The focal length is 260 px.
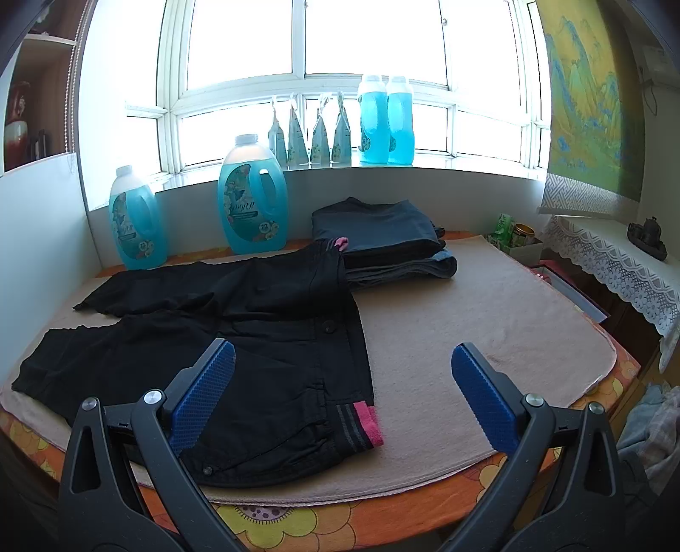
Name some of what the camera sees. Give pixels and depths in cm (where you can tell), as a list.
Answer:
- beige blanket [467, 322]: 38.2 cm
- window [374, 38]
- orange flowered cloth [297, 522]
- black pants [222, 331]: 34.9 cm
- dark button [327, 327]: 36.0 cm

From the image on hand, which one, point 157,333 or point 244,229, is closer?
point 157,333

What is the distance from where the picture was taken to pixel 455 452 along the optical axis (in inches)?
7.78

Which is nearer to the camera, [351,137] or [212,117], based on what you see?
[351,137]

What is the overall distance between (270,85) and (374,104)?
2.560 ft

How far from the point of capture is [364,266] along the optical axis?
46.8cm

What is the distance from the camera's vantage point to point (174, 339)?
33.3 centimetres

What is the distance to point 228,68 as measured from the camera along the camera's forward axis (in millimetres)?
996

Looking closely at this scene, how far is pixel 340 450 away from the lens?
0.657 feet

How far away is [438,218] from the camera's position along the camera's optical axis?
2.485 feet

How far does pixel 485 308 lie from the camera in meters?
0.412

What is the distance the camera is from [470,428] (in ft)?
0.721

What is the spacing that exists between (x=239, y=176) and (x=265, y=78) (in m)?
0.955

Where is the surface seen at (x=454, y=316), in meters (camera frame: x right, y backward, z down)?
(0.188, -0.398, 0.077)

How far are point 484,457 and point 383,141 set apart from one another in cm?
81.3

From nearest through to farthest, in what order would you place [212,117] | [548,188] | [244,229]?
[244,229] → [548,188] → [212,117]

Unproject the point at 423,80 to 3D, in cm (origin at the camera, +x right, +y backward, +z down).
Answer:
(51.9, -125.5, -117.5)

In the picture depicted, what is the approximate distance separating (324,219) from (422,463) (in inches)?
20.78
